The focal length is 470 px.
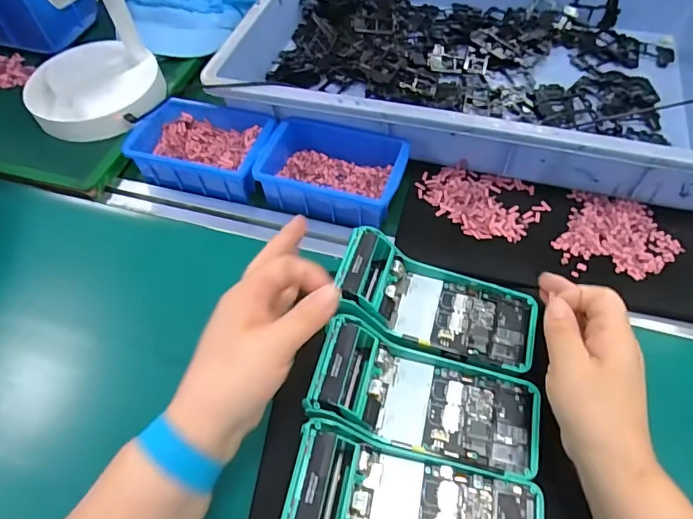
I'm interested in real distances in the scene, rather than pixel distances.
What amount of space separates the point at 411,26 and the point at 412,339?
0.467m

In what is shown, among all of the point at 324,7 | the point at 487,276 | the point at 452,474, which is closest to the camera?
the point at 452,474

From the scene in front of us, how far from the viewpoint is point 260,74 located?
587 millimetres

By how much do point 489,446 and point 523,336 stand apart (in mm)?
97

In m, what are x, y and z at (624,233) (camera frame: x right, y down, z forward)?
(0.273, -0.026, 0.458)

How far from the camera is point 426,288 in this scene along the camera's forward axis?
0.423m

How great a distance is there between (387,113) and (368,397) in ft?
0.894

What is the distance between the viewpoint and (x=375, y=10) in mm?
641

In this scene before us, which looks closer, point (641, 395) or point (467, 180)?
point (641, 395)

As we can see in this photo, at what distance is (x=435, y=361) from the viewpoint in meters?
0.380

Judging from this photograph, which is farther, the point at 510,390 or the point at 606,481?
the point at 510,390

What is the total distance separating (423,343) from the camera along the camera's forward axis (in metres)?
0.380

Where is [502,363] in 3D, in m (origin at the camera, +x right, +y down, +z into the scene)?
(0.126, 0.084, 0.377)

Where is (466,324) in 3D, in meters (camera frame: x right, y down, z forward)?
(0.103, 0.055, 0.400)

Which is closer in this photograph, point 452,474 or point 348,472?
point 348,472

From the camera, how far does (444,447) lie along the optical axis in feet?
1.143

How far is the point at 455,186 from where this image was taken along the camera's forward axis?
1.620 feet

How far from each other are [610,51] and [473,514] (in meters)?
0.583

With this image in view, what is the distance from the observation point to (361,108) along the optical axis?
1.532 ft

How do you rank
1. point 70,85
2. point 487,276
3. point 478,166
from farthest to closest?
point 70,85, point 478,166, point 487,276

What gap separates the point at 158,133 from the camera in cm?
52.9

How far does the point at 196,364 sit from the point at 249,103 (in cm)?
32.3

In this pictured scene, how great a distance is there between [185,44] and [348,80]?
21.9 centimetres
